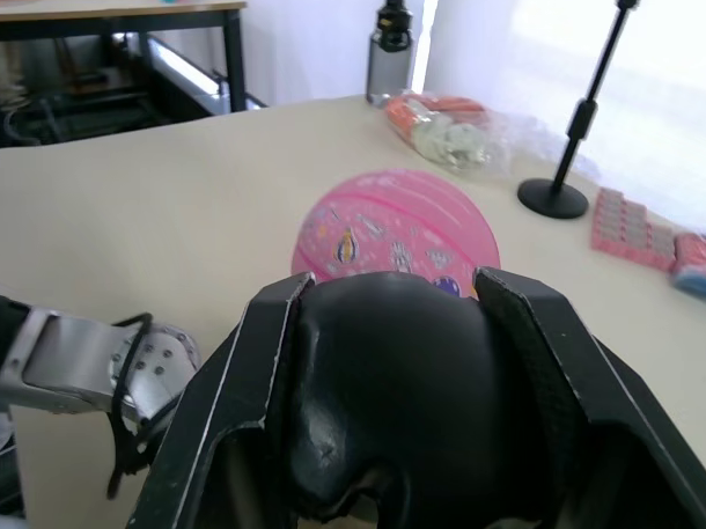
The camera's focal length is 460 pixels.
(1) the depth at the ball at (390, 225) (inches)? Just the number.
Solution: 12.5
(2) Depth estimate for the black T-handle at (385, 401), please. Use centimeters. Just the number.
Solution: 6.4
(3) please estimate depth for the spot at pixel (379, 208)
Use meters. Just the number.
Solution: 0.324
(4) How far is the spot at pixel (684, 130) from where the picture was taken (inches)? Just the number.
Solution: 25.5
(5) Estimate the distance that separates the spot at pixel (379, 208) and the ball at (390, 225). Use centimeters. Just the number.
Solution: 1.6
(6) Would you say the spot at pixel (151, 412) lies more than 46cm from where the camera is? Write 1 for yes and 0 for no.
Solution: 0
